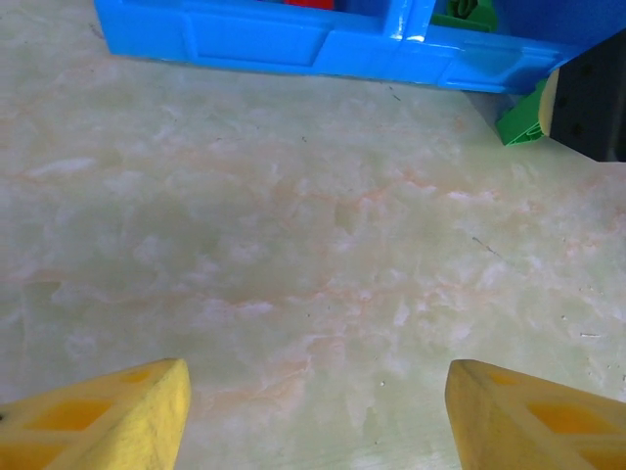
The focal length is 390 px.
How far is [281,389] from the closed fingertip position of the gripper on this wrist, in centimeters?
11.0

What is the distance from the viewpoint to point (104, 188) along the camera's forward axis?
0.659ft

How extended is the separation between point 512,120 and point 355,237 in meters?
0.147

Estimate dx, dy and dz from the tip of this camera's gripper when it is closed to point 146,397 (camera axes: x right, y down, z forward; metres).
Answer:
(-0.033, 0.001, -0.023)

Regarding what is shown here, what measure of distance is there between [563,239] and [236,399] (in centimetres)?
24.2

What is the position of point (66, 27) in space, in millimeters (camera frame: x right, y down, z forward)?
(-144, -121, 222)

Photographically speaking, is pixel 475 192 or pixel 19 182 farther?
pixel 475 192

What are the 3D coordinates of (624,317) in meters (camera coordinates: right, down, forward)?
(0.213, 0.057, 0.261)

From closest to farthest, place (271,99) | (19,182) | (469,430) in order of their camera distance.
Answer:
(469,430)
(19,182)
(271,99)

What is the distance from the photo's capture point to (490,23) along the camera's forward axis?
282mm

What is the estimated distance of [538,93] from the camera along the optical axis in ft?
0.815

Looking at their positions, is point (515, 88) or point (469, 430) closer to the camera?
point (469, 430)

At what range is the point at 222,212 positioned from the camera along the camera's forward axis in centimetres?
21.3

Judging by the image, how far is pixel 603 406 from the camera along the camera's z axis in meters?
0.067

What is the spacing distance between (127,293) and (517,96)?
1.007 ft

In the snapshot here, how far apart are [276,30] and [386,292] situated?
15.4cm

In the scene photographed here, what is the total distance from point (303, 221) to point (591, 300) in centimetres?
20.4

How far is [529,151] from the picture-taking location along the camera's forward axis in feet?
0.936

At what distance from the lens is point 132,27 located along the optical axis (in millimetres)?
185

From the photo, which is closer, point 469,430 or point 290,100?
point 469,430

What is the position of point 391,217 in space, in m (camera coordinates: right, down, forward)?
(0.049, -0.010, 0.239)

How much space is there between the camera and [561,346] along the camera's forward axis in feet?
0.793

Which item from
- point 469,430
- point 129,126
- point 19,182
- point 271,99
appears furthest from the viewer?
point 271,99

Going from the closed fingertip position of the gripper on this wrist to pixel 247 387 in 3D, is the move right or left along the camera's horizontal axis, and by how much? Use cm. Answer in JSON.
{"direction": "left", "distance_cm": 3.3}

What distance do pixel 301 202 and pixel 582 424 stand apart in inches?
6.94

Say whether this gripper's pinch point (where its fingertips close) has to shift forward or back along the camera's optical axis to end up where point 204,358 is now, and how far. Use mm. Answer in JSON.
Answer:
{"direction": "forward", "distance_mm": 93}

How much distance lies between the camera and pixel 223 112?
0.232 m
